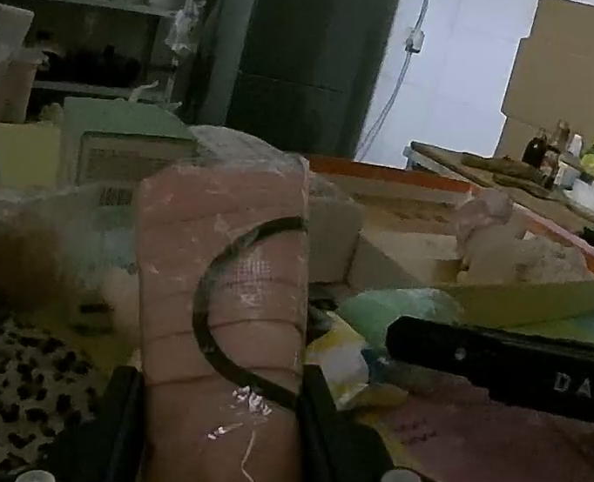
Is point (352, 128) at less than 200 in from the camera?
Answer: Yep
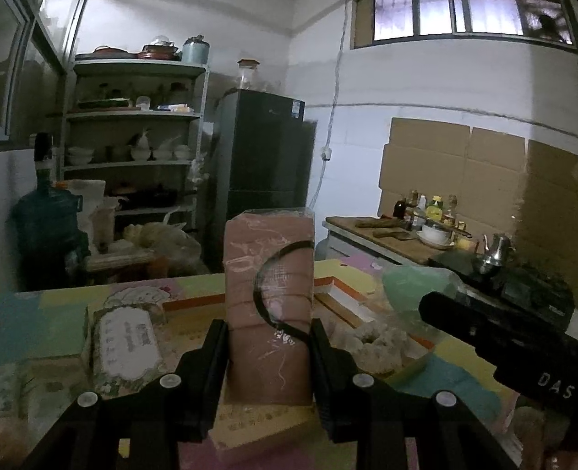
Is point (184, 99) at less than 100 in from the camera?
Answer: Yep
